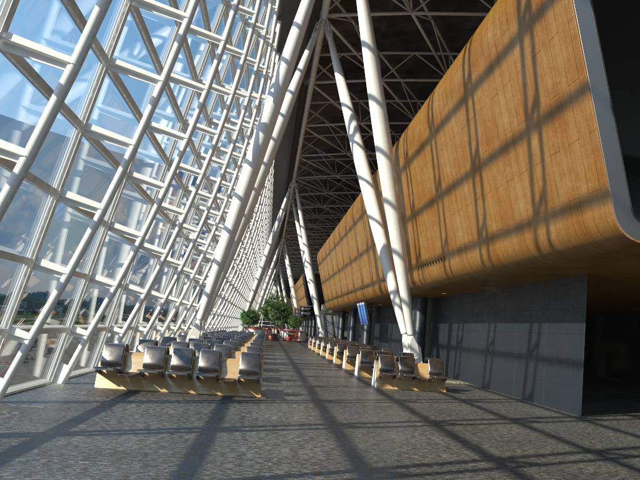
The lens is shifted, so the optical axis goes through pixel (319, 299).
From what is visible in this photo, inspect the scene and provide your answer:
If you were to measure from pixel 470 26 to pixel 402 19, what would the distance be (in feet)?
12.5

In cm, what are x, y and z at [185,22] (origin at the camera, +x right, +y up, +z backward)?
(-213, 441, -876)

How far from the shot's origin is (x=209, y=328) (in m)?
35.2

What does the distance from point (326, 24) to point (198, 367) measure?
59.4ft

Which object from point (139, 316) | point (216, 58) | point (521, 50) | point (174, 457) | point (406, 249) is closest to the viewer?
point (174, 457)

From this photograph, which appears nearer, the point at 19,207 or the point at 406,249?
the point at 19,207

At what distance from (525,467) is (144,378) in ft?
24.3

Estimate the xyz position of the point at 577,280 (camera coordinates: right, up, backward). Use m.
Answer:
(5.71, 0.43, -12.20)

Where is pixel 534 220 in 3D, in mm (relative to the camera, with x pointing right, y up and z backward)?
(4023, 1490, -10324)

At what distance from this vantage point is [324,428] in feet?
26.7

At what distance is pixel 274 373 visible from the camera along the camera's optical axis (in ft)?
54.7

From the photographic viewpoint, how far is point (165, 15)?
8.80 metres

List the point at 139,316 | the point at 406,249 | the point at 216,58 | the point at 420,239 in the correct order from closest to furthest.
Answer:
the point at 216,58 < the point at 139,316 < the point at 420,239 < the point at 406,249

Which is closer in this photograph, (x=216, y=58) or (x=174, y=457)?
(x=174, y=457)

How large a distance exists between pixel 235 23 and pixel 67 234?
10098mm

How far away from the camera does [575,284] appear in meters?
12.3

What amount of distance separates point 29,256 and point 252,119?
1286cm

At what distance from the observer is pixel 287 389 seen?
1284 cm

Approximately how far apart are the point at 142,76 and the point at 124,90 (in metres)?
1.14

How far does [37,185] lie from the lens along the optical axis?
7.74 m

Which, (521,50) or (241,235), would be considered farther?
(241,235)

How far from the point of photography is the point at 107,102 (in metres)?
9.31

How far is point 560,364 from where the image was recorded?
12.7m
